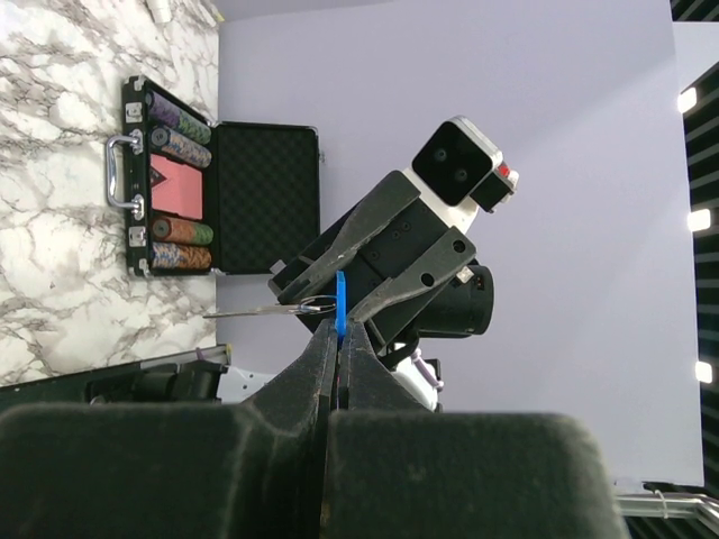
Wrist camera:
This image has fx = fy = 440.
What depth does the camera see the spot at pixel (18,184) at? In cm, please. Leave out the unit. 47.8
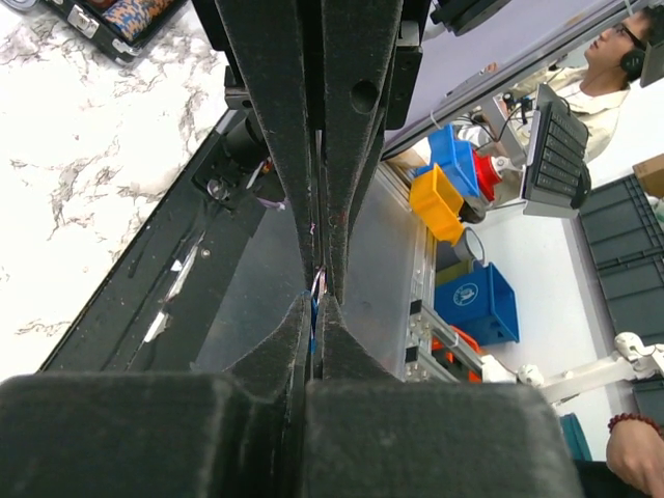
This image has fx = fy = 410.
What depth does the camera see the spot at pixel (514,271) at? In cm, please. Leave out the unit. 263.0
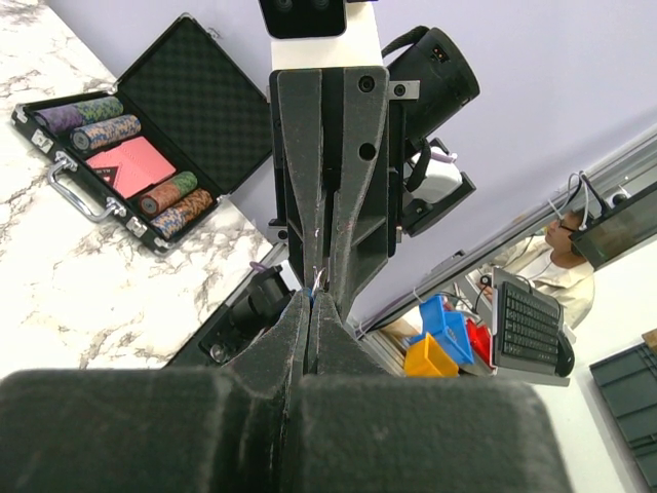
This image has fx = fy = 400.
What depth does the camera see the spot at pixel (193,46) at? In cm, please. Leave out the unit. 76.9
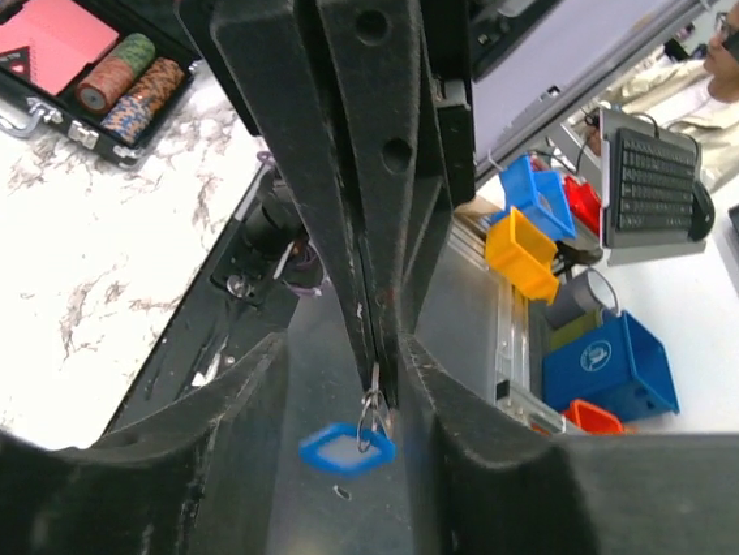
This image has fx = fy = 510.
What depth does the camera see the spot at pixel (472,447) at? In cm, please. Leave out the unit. 7.0
